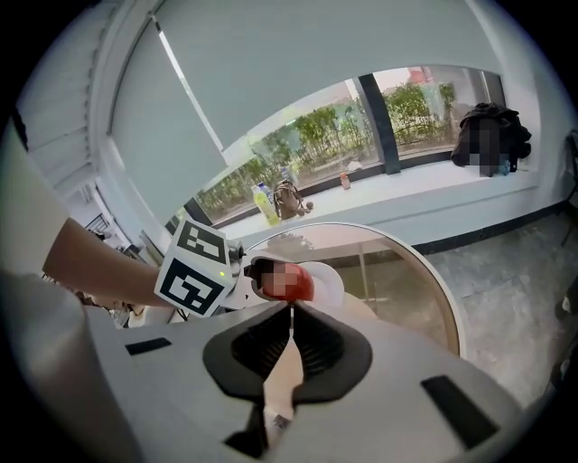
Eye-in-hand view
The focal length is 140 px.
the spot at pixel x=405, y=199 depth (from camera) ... 18 inches
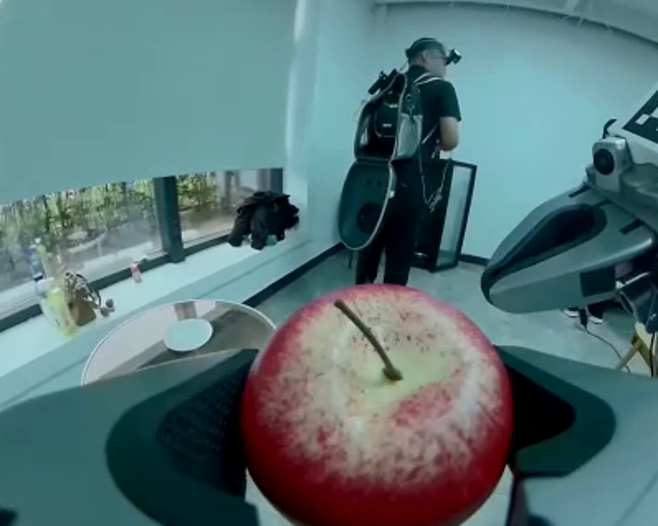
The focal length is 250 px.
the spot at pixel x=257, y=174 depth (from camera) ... 81 inches
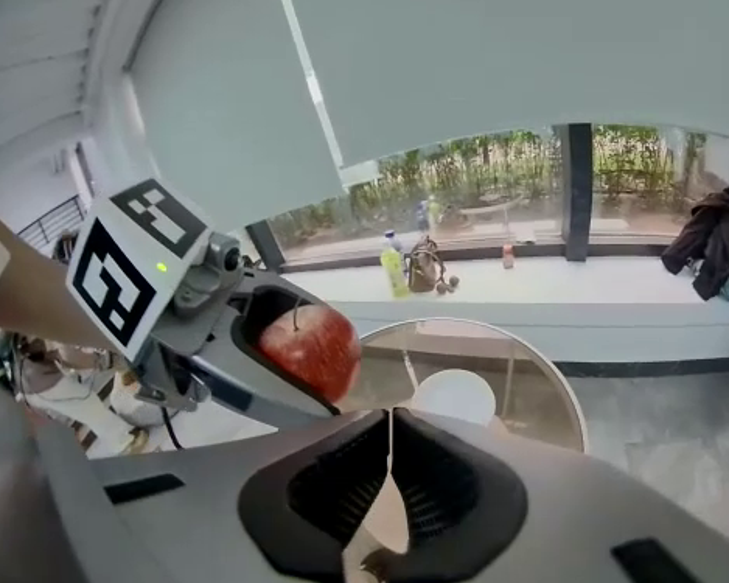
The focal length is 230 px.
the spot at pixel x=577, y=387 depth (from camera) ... 28 inches
